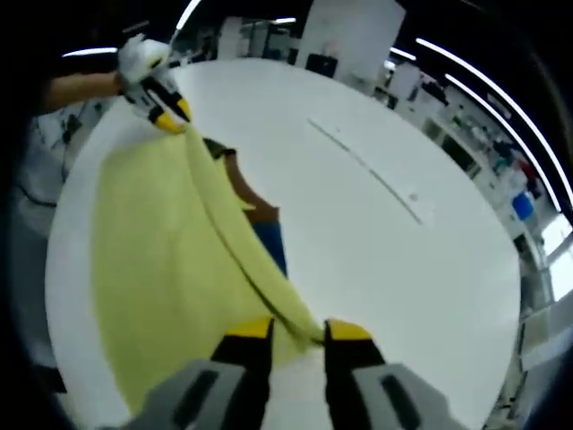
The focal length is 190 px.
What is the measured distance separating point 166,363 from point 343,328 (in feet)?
0.45

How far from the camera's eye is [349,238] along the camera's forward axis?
19.8 cm

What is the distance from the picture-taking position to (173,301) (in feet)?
0.41

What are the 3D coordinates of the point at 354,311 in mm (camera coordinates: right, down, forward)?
(53, 72, 154)

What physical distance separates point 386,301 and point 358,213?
11.0 cm

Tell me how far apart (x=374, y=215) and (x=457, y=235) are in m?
0.21

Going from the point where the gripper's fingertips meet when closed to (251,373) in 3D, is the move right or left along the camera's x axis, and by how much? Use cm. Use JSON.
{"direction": "left", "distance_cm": 2.9}

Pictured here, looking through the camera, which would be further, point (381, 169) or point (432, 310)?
point (381, 169)

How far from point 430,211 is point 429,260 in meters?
0.11

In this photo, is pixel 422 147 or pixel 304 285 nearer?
pixel 304 285

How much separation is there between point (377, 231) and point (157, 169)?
0.30 m

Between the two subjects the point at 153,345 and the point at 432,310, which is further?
the point at 432,310

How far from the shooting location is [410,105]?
143.3 cm

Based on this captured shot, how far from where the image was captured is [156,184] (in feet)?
0.60

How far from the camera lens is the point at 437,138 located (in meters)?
1.84

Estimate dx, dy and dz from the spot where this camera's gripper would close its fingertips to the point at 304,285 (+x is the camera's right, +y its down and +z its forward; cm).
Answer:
(-0.3, -0.9, 3.2)

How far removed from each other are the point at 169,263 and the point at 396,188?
0.33 meters

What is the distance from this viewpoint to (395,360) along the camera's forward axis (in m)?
0.13

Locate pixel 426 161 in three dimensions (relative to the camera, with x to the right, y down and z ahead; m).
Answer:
(0.370, -0.197, 0.407)

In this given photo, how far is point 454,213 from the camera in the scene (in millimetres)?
297

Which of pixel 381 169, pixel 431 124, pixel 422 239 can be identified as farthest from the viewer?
pixel 431 124

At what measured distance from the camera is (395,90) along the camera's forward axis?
4.911ft

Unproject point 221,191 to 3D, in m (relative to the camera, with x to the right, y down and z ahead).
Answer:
(-0.079, -0.043, 0.188)

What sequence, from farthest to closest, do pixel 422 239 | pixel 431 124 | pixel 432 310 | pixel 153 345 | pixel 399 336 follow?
pixel 431 124, pixel 422 239, pixel 432 310, pixel 399 336, pixel 153 345

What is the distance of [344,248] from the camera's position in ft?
0.62

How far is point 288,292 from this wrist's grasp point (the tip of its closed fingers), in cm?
2.2

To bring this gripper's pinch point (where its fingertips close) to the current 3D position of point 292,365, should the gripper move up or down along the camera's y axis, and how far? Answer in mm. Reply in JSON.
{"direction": "down", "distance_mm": 48}
